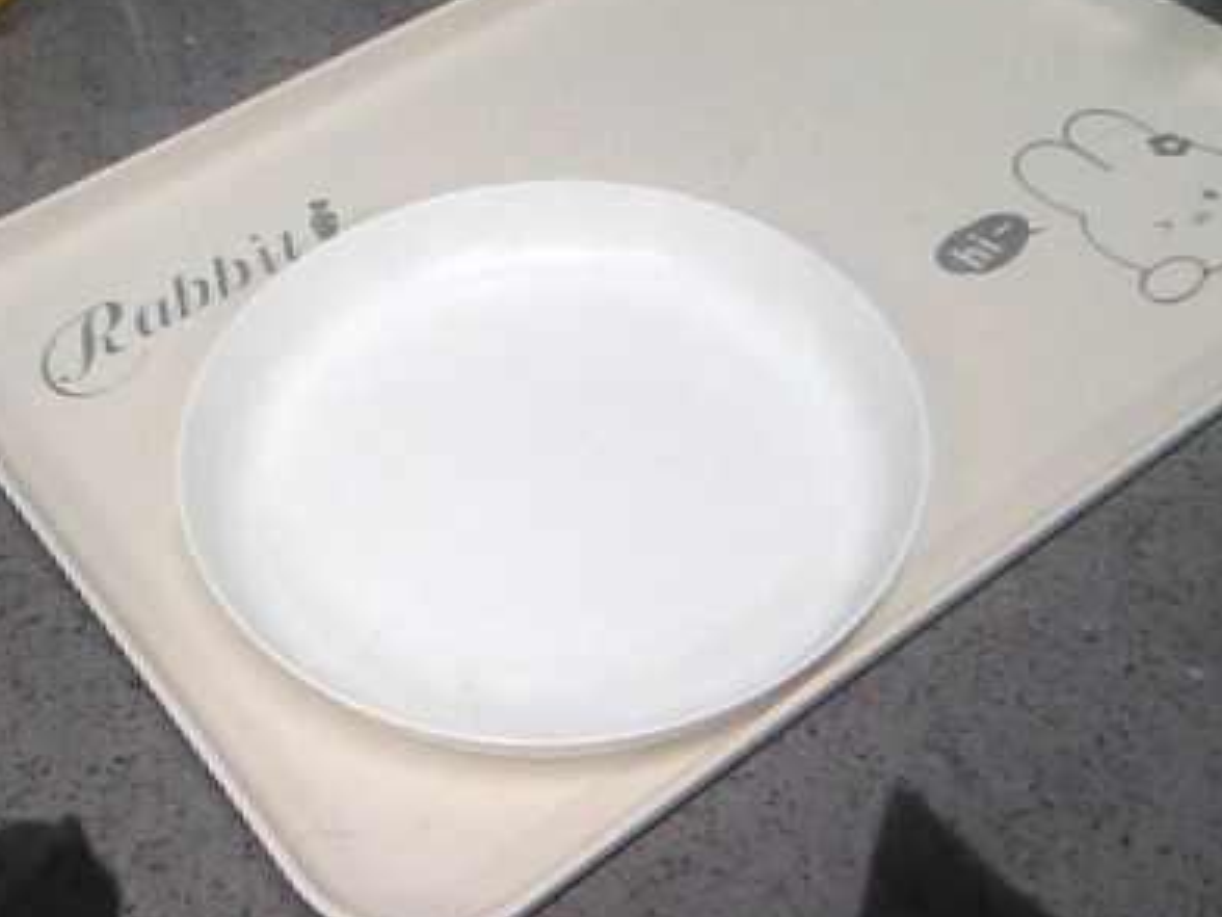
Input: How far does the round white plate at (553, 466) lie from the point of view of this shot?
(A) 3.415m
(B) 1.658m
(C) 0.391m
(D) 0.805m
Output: C
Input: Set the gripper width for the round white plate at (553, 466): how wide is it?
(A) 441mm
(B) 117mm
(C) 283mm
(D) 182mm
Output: D
